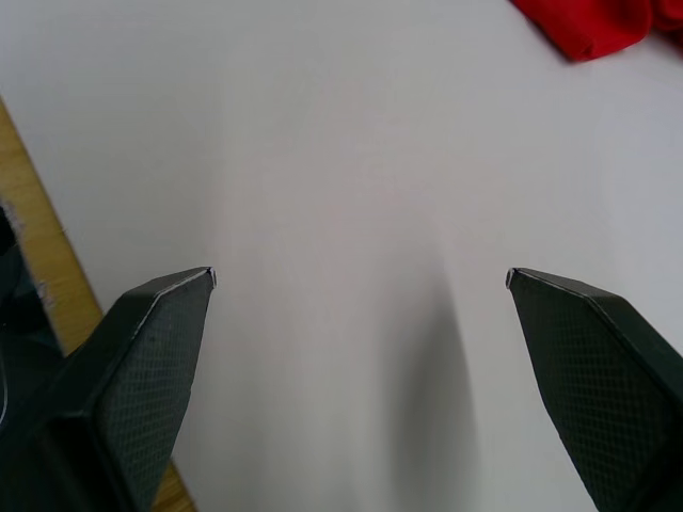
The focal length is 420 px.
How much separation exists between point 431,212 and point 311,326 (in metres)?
0.05

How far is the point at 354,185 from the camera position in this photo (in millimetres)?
129

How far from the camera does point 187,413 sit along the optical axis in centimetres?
9.1

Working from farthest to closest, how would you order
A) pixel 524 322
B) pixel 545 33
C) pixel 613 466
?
pixel 545 33
pixel 524 322
pixel 613 466

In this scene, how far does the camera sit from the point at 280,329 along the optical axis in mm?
105

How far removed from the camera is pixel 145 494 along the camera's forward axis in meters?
0.07

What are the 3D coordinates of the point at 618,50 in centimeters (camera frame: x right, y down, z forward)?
(13.5, -9.9, 20.2)

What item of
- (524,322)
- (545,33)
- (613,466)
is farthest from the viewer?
(545,33)

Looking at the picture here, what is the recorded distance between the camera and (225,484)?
0.09 meters

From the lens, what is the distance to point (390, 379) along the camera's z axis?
0.352 feet

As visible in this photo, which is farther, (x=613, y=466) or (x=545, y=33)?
(x=545, y=33)

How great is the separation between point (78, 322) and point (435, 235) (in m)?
0.10

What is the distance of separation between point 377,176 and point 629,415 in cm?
9.2

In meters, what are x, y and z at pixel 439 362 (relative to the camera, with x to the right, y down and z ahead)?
(0.026, 0.029, 0.112)

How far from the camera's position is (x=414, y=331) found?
0.11 metres

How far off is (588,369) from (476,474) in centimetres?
4.9

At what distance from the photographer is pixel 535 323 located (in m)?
0.09

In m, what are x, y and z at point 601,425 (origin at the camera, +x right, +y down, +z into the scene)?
(0.041, 0.027, 0.066)

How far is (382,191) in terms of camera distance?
131 millimetres

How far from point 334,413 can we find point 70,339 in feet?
0.21

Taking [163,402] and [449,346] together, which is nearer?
[163,402]

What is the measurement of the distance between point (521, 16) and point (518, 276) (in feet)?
0.54
